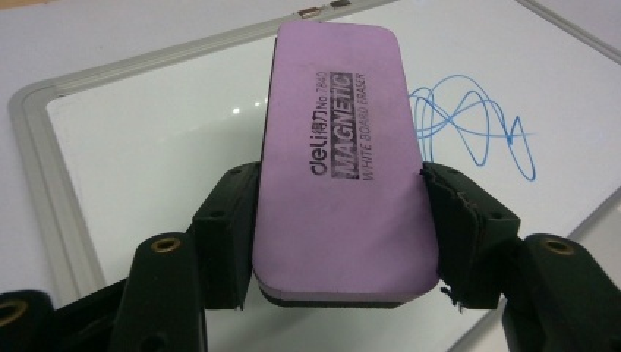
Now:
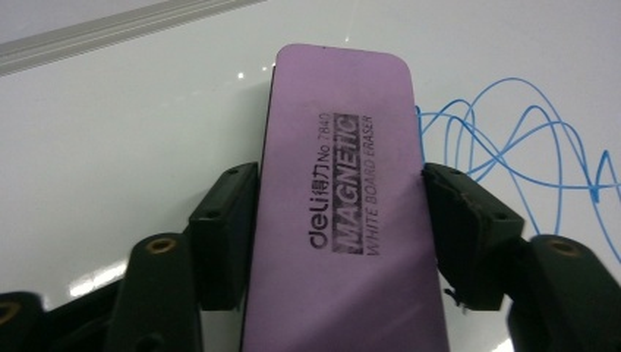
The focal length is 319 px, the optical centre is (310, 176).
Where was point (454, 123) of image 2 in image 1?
[421, 101]
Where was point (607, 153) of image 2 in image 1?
[518, 117]
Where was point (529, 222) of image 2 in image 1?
[468, 154]
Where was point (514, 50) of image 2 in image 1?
[459, 58]
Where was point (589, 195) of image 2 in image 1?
[506, 140]
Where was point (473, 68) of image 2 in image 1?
[432, 69]
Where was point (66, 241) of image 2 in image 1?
[192, 163]
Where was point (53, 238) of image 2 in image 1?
[184, 161]
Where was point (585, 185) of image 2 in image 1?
[503, 135]
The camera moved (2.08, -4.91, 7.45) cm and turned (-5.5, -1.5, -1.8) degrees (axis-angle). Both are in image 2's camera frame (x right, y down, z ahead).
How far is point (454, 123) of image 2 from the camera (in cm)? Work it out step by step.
Same point in image 1: (421, 101)
Lens distortion: small
Corrected for the turn = (421, 101) rotated by (5.5, 1.5, 1.8) degrees = (437, 71)
Shift in y = 71 - 123 = -52 px
Pixels from centre = 71 - 176 = -105 px
Depth = (focal length * move down - pixels from centre * move ahead) / shift = (319 * (-4.91) - (-105) * 7.45) / (-52) = (-1566.29 - (-782.25)) / (-52) = -784.04 / (-52) = 15.1 cm
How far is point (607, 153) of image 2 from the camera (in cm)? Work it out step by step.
Same point in image 1: (518, 117)
Lens distortion: small
Corrected for the turn = (518, 117) rotated by (5.5, 1.5, 1.8) degrees = (537, 90)
Shift in x = 537 - 607 = -70 px
Pixels from centre = 537 - 310 = 227 px
Depth = (focal length * move right - pixels from centre * move ahead) / shift = (319 * 2.08 - 227 * 7.45) / (-70) = (663.52 - 1691.15) / (-70) = -1027.63 / (-70) = 14.7 cm
